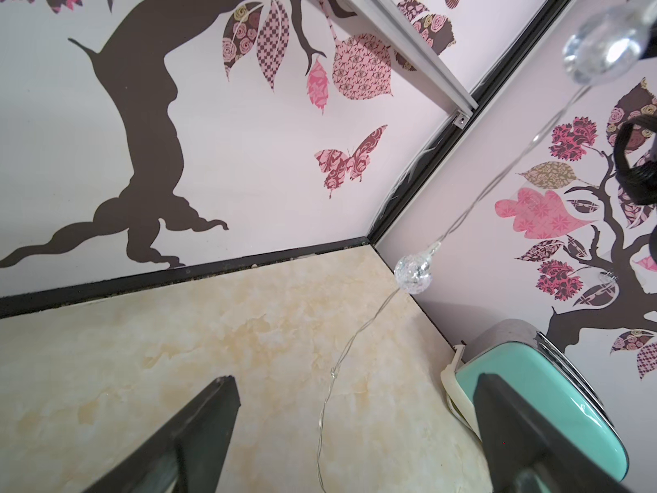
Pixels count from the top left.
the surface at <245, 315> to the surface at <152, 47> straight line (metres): 0.331
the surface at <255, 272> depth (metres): 0.521
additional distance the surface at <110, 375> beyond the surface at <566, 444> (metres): 0.262
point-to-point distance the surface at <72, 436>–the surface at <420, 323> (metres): 0.616
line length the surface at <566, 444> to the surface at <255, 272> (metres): 0.498
